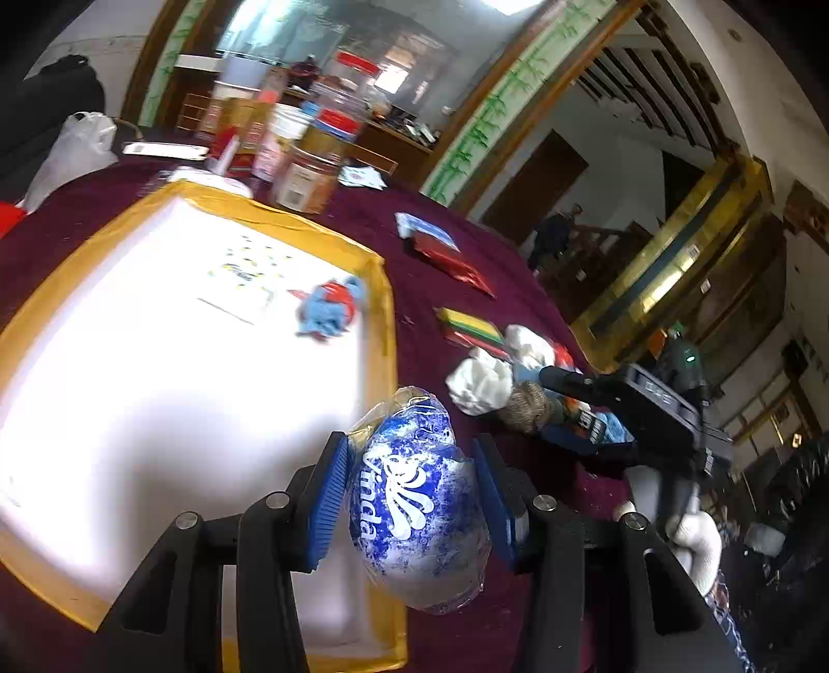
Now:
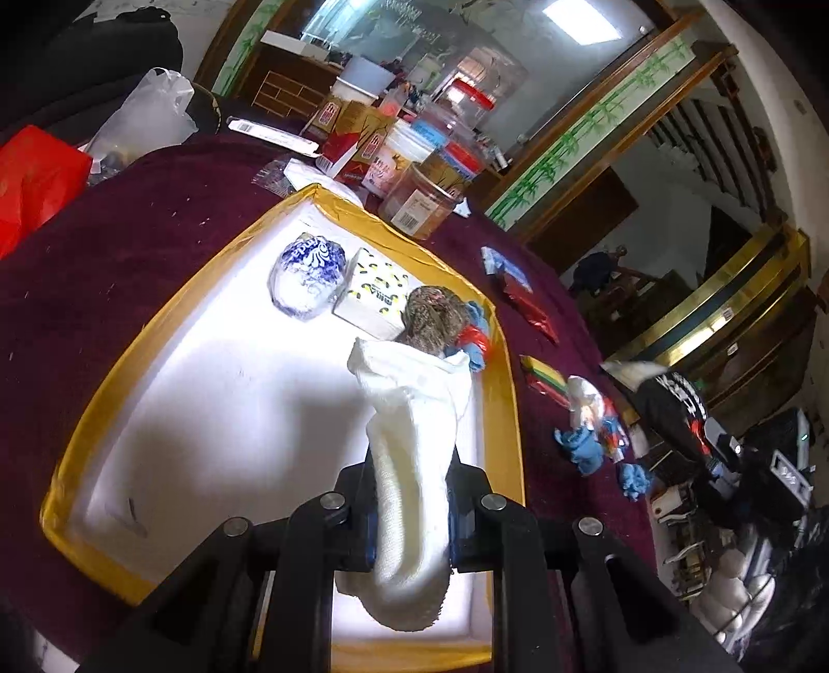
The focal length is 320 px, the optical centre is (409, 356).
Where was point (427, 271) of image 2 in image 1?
[303, 237]
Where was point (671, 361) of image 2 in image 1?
[645, 308]
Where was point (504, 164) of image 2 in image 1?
[431, 138]
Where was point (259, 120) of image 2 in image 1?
[160, 140]
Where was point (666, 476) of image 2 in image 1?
hidden
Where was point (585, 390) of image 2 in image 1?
[522, 339]
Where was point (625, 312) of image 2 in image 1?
[591, 270]
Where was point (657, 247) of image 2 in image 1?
[613, 201]
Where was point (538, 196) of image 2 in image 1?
[474, 165]
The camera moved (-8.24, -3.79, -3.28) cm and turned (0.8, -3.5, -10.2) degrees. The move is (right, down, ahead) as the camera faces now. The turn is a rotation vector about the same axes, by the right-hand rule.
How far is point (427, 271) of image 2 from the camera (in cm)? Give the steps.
Same point in image 1: (303, 237)
Lens distortion: too large to triangulate
Estimated depth ~ 31.9 cm
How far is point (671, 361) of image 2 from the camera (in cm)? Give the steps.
Same point in image 1: (645, 308)
Lens distortion: too large to triangulate
Estimated depth ~ 163.9 cm
